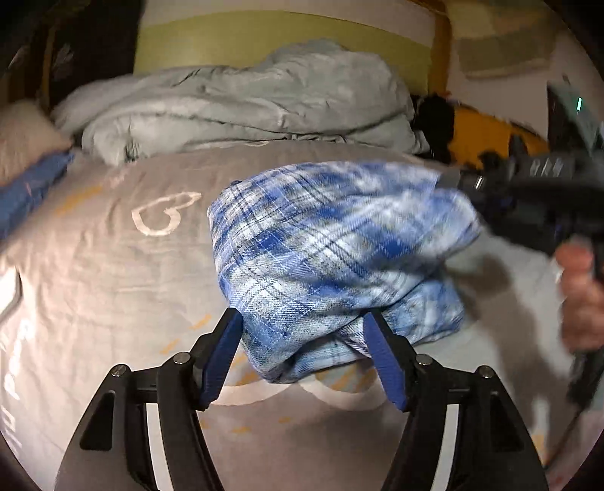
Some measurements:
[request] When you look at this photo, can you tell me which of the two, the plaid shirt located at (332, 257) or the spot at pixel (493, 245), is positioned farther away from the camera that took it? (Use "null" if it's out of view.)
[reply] spot at pixel (493, 245)
